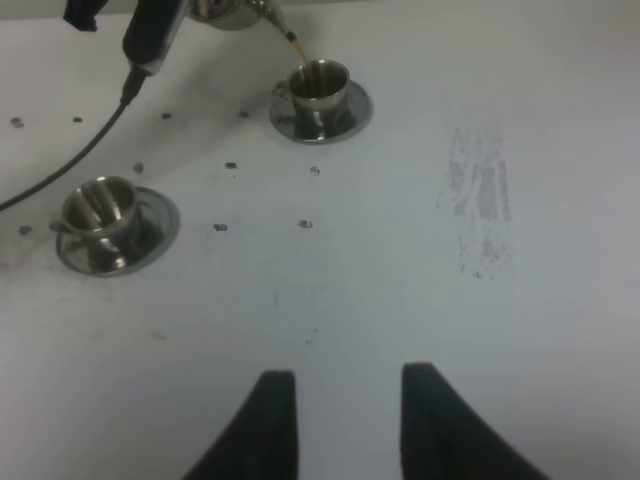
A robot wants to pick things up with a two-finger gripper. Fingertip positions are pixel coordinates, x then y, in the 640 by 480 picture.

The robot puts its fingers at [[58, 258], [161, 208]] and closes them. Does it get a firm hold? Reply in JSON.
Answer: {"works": true}

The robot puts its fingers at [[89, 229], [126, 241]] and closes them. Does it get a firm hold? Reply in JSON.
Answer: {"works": false, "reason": "too_narrow"}

